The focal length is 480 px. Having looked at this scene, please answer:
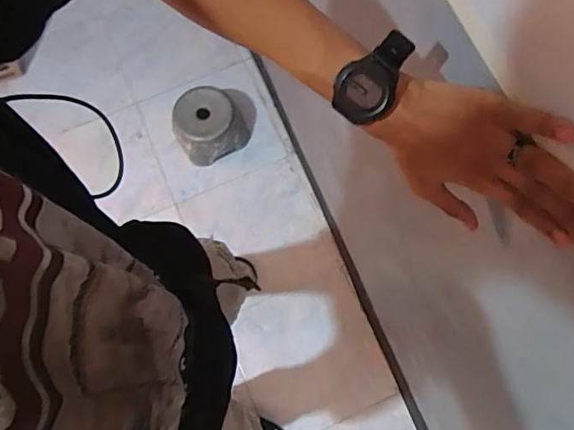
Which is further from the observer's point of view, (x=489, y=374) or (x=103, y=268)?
(x=489, y=374)

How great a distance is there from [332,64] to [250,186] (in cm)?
111.8

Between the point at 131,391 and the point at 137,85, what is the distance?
148.5cm

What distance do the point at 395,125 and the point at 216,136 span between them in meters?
1.075

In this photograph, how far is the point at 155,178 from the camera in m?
1.495

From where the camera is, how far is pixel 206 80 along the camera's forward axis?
5.237ft

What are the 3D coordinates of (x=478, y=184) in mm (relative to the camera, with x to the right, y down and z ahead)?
(154, -25, 382)

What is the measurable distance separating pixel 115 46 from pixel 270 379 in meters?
1.222

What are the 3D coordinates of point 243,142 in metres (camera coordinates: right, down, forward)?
(-0.136, -0.227, 1.517)

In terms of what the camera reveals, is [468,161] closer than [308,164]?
Yes

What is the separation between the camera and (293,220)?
1.464 meters

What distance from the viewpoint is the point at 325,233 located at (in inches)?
56.42

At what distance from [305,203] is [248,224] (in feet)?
0.603

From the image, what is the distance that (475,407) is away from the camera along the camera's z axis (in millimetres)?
756

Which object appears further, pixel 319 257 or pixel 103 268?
pixel 319 257

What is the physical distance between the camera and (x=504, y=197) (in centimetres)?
36.8

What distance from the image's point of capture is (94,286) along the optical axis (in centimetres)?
32.2

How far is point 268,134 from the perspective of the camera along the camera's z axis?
1.513 metres

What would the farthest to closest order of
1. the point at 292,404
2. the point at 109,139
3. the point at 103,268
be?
the point at 109,139 → the point at 292,404 → the point at 103,268

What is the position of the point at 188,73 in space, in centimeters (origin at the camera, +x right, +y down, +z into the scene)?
(-34.3, -49.4, 168.2)

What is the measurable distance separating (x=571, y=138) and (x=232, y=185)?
1.239m

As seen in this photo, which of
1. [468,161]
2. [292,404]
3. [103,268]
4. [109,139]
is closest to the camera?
[103,268]

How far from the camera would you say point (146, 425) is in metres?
0.363
